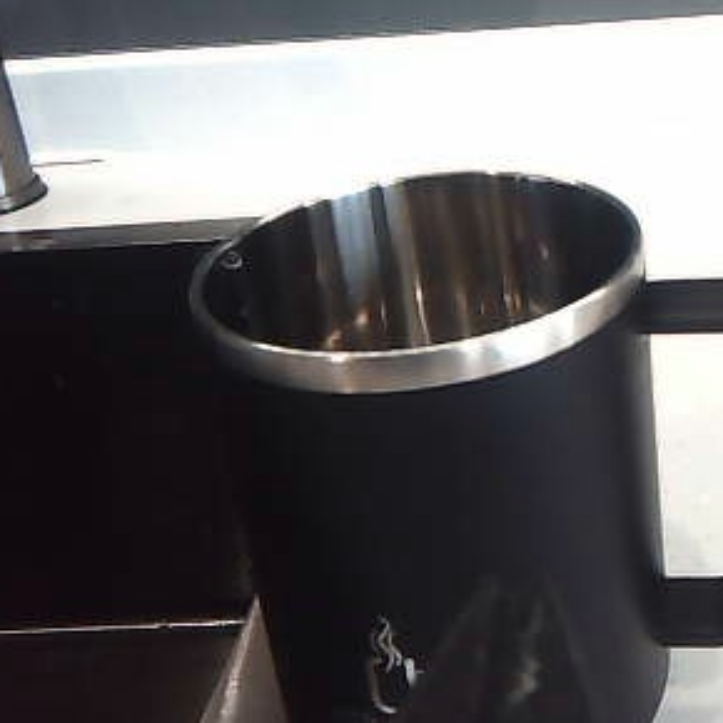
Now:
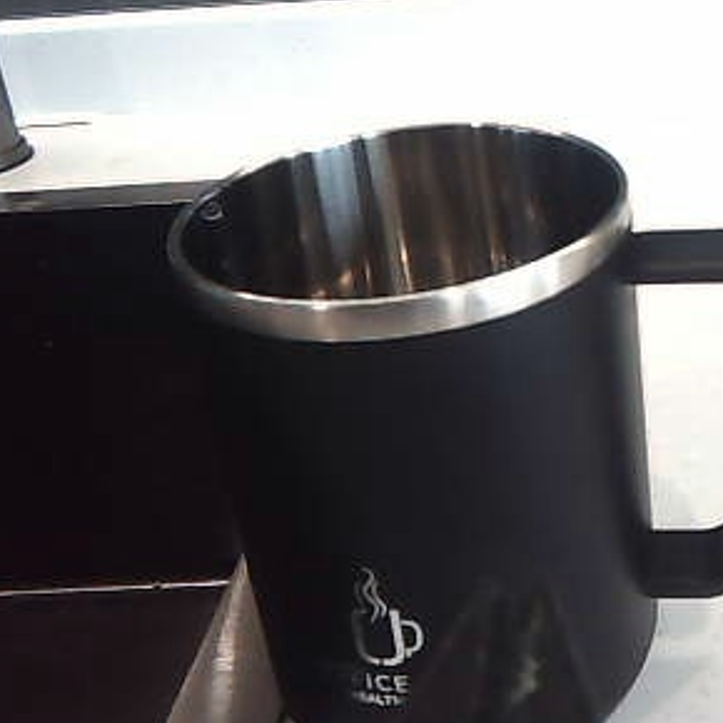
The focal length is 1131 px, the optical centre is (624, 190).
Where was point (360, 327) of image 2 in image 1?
[378, 379]
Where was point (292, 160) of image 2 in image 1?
[311, 209]
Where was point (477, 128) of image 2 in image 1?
[493, 176]
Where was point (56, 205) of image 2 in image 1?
[71, 244]
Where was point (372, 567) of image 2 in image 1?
[388, 617]
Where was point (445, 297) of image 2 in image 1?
[462, 350]
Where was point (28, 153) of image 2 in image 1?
[42, 191]
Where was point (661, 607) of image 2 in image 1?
[674, 655]
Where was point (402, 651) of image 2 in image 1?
hidden
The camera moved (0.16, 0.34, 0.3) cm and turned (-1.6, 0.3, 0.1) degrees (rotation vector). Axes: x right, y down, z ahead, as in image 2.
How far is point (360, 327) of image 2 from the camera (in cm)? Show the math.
Same point in image 1: (378, 379)
Lens distortion: small
With the camera's turn undone = (378, 379) rotated by (1.6, -0.3, -0.1) degrees = (373, 347)
Shift in y = 347 - 327 = 20 px
Pixels from centre = 347 - 190 = 157 px
Depth = (focal length * move down - pixels from centre * move ahead) / shift = (1131 * 0.34 - 157 * 0.3) / 20 = (384.54 - 47.1) / 20 = 337.44 / 20 = 16.9 cm
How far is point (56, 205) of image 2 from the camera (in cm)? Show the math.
Same point in image 1: (71, 244)
Lens distortion: small
With the camera's turn undone = (71, 244) rotated by (1.6, -0.3, -0.1) degrees = (64, 213)
Shift in x = 64 - 56 = 8 px, too small to triangulate
Depth ≈ 48.5 cm
